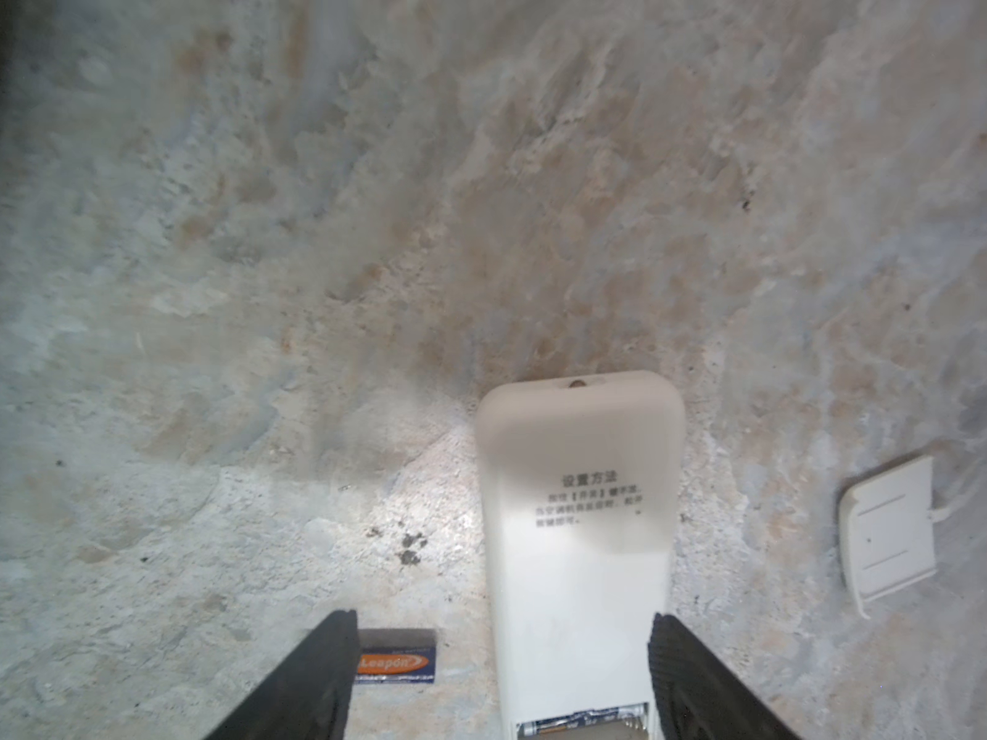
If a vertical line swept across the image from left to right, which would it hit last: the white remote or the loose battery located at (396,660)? the white remote
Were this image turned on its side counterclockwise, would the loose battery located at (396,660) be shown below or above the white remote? below
